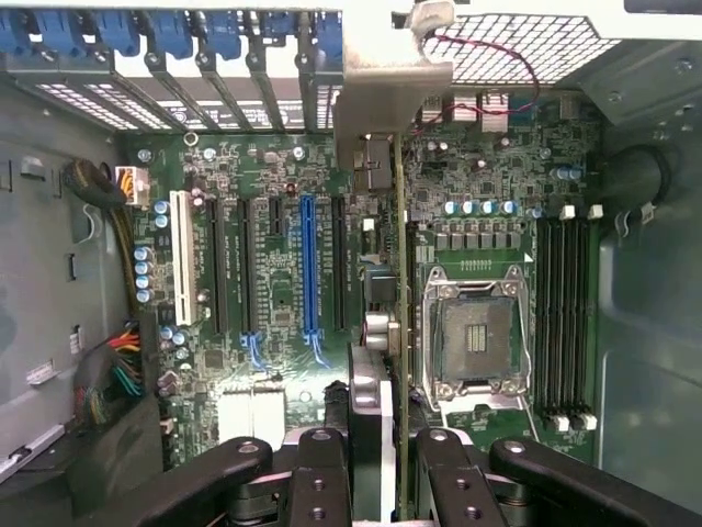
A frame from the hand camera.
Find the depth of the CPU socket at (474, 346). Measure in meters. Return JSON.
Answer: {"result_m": 0.305}
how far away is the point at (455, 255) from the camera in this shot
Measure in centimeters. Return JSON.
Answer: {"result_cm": 30.0}
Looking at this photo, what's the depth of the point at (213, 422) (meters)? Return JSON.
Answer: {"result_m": 0.295}
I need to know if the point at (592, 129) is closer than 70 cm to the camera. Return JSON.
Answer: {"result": true}
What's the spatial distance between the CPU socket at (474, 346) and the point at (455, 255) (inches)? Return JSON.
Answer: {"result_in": 2.6}
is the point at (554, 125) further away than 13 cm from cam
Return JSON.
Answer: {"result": true}
